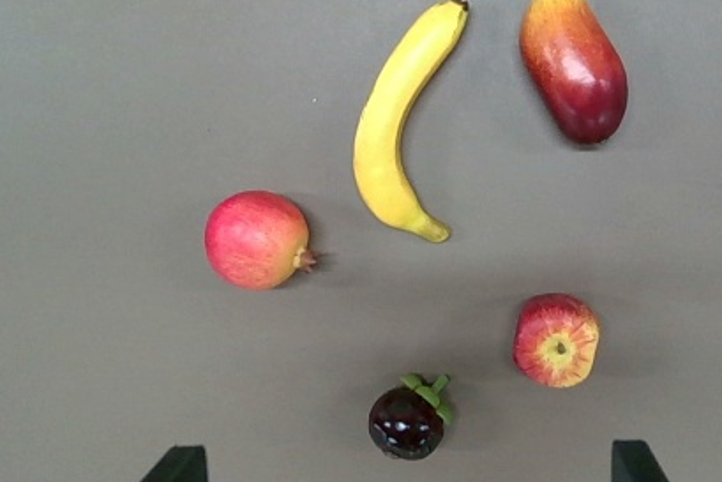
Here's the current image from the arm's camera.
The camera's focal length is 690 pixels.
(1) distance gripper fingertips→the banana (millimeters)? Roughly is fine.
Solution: 376
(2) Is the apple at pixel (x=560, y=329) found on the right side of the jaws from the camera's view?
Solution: Yes.
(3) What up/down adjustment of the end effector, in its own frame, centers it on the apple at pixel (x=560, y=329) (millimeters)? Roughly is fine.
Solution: down by 63
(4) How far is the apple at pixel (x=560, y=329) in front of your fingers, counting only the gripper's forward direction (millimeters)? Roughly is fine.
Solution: 338
